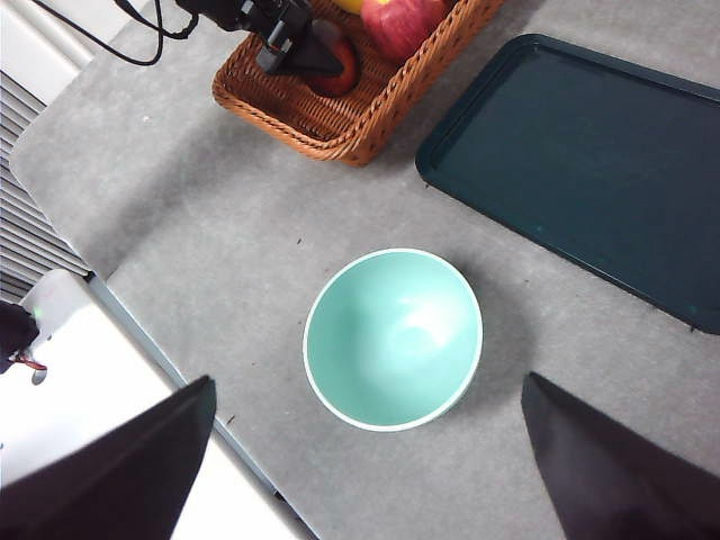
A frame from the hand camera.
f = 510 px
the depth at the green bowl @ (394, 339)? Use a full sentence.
The green bowl @ (394, 339) is at a depth of 0.377m.
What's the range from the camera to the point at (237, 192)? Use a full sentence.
From the viewpoint of this photo, the point at (237, 192) is 0.499m away.
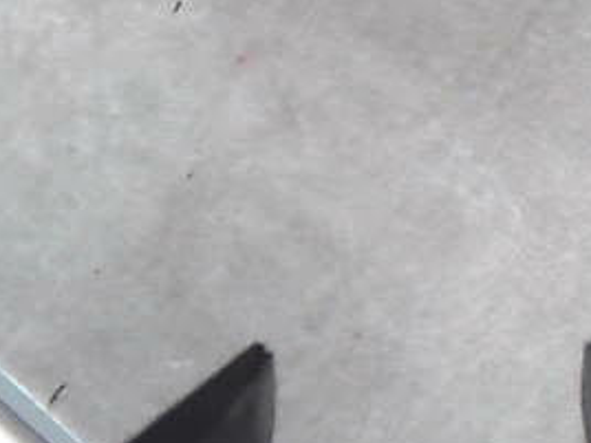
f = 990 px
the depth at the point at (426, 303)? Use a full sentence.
The point at (426, 303) is at a depth of 0.327m.
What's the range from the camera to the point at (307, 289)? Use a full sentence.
From the viewpoint of this photo, the point at (307, 289) is 0.349m away.
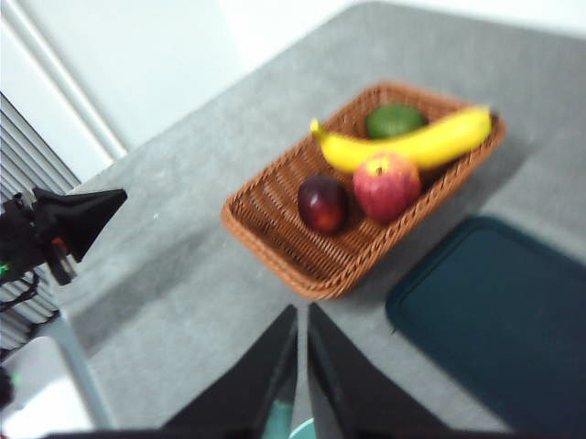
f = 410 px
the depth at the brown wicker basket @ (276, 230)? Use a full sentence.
The brown wicker basket @ (276, 230) is at a depth of 0.502m.
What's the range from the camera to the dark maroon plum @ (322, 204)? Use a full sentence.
From the viewpoint of this photo, the dark maroon plum @ (322, 204) is 0.433m away.
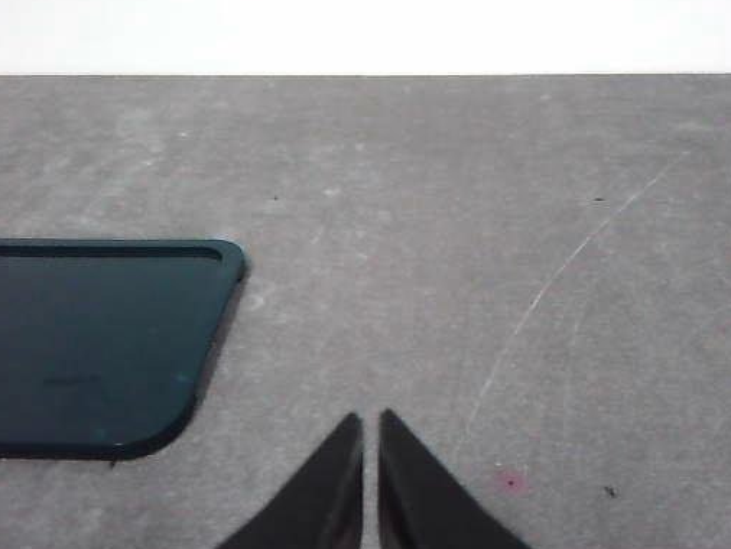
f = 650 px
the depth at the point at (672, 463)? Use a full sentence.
The point at (672, 463) is at a depth of 0.256m.
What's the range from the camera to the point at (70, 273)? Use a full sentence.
From the viewpoint of this photo, the point at (70, 273) is 0.370m away.
